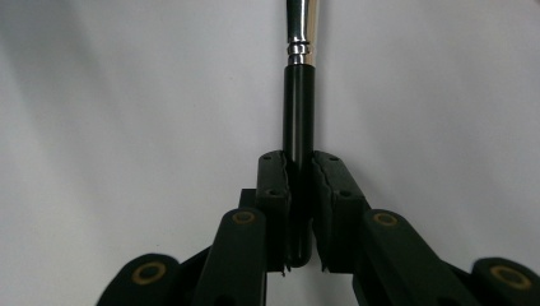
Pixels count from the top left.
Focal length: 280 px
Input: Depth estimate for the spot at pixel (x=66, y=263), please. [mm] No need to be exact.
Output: 125 mm
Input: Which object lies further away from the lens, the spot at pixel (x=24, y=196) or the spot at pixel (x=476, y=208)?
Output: the spot at pixel (x=24, y=196)
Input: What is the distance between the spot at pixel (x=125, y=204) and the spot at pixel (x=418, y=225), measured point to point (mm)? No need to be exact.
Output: 123 mm
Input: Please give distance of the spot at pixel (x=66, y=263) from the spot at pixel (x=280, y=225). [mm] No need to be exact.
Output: 115 mm
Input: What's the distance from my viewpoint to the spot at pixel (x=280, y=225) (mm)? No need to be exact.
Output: 70 mm
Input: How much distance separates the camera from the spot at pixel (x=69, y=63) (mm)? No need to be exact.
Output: 131 mm
